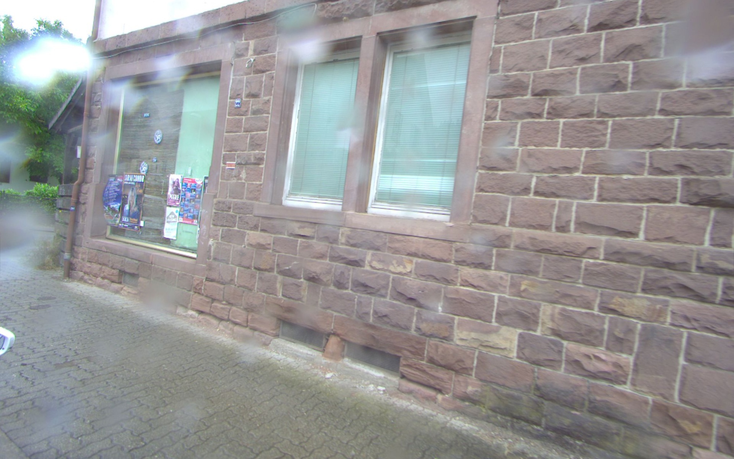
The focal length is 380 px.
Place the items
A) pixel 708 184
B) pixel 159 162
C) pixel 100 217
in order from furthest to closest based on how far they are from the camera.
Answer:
pixel 100 217, pixel 159 162, pixel 708 184

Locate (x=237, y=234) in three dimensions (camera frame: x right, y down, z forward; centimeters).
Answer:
(-148, -6, 426)

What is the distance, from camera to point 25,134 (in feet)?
76.1

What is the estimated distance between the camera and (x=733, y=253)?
2209mm

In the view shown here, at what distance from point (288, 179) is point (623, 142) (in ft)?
10.3

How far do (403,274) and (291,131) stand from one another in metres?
2.09

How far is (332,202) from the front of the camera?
13.0 feet

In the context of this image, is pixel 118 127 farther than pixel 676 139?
Yes

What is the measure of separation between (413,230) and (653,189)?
1.68 meters

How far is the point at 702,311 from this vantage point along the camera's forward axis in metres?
2.25

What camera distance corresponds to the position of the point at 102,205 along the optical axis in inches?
236

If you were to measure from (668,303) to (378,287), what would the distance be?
6.57ft

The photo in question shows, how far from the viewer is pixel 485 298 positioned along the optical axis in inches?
113

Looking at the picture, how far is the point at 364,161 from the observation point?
11.7ft

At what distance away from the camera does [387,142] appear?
145 inches

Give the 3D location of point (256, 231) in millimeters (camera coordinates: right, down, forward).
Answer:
(-1224, -81, 4130)

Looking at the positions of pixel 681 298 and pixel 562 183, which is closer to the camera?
pixel 681 298

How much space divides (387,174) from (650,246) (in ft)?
7.04

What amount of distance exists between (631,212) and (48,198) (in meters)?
23.6

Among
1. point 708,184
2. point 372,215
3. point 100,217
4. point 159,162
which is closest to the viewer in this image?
point 708,184

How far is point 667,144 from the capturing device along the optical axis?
241 cm

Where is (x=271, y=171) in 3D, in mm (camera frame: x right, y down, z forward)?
(-1053, -711, 4083)

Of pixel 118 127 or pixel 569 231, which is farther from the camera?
pixel 118 127
